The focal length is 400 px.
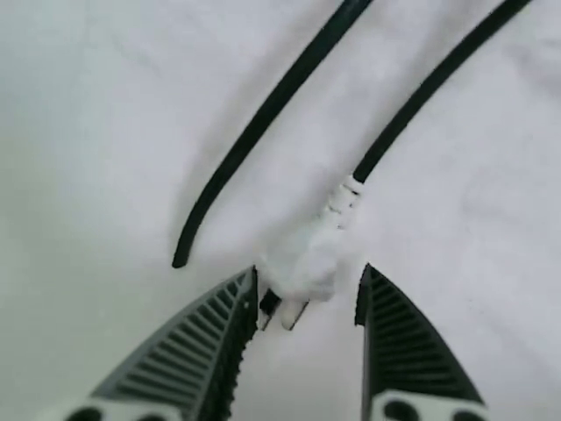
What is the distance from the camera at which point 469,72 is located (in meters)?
0.117

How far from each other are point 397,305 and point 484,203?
2.16 inches

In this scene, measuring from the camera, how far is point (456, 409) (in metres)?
0.074

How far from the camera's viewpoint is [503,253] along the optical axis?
0.462 feet

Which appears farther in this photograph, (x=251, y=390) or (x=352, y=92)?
(x=251, y=390)

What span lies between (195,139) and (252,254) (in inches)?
1.96

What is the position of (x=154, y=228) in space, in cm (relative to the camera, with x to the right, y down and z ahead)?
(-4.5, 0.9, 15.2)

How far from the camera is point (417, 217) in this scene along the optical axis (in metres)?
0.139

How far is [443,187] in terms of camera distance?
0.438 ft

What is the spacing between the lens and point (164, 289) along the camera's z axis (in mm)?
164

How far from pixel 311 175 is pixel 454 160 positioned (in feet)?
0.152

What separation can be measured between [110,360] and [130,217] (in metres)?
0.075

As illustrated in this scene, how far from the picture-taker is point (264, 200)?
0.475 ft

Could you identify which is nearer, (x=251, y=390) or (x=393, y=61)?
(x=393, y=61)

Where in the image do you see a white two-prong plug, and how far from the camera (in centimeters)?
(302, 262), 14.2 centimeters

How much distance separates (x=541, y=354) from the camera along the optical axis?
155mm

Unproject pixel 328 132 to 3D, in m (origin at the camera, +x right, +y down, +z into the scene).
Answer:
(0.018, -0.024, 0.131)
